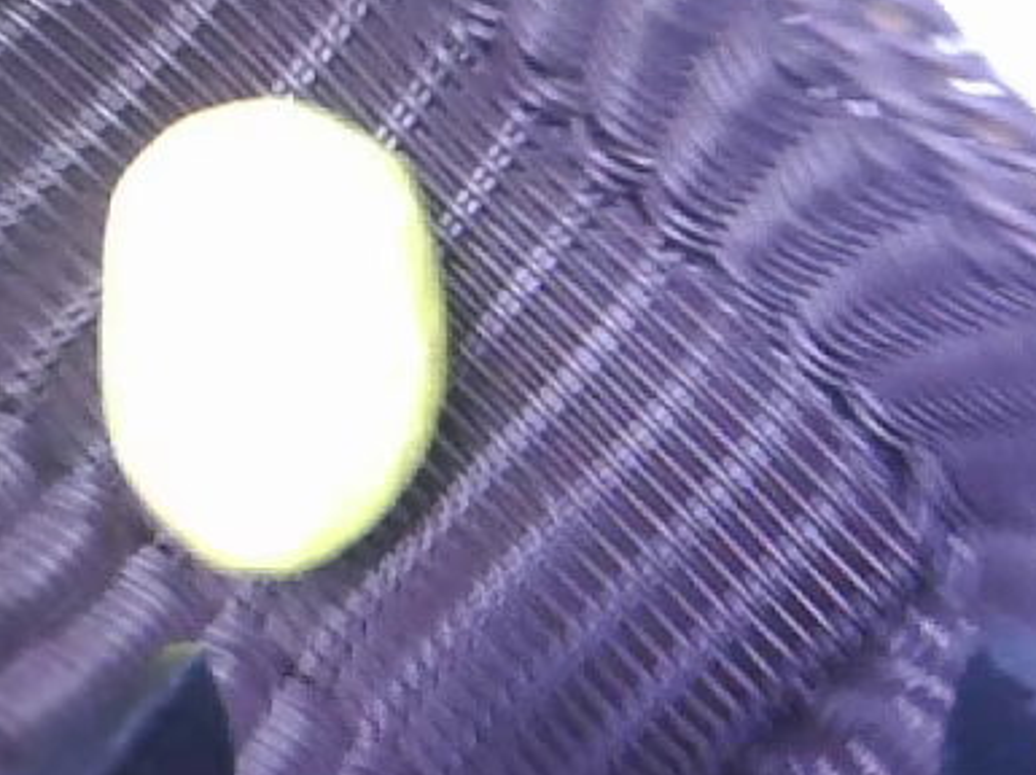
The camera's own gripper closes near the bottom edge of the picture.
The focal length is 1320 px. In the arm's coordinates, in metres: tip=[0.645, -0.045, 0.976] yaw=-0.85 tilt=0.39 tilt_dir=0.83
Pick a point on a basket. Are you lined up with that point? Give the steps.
Basket: at (830, 386)
Going straight down, the gripper lands at: (611, 563)
Gap right in the picture ~ 0.046 m
Gap up in the picture ~ 0.038 m
Picture right, in the arm's axes = (cos(yaw), sin(yaw)) = (cos(-0.85), sin(-0.85)) = (0.660, -0.751)
Picture up, in the arm's axes = (-sin(yaw), cos(yaw)) = (0.751, 0.660)
Move = gap right * picture right + gap up * picture up = 0.046 * (0.660, -0.751) + 0.038 * (0.751, 0.660) = (0.059, -0.009) m
Target = tip + move = (0.645, -0.045) + (0.059, -0.009) = (0.704, -0.054) m
Distance to move = sqrt(0.059**2 + (-0.009)**2) = 0.060 m
Lined up (within 0.02 m)? 0.060 >= 0.02, so no
